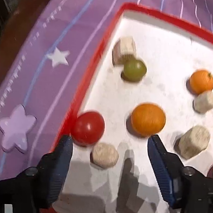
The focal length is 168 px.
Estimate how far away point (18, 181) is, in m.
0.065
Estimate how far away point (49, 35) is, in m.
0.229
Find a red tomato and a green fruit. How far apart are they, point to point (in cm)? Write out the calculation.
Red tomato: at (88, 128), depth ≈ 14.5 cm
Green fruit: at (133, 70), depth ≈ 18.9 cm
Gap in the image plane ≈ 7.3 cm
Depth gap = 18.9 − 14.5 = 4.4 cm
Total distance = √(gap in the image plane² + depth gap²) = √(7.3² + 4.4²) = 8.5 cm
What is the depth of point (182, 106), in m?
0.193
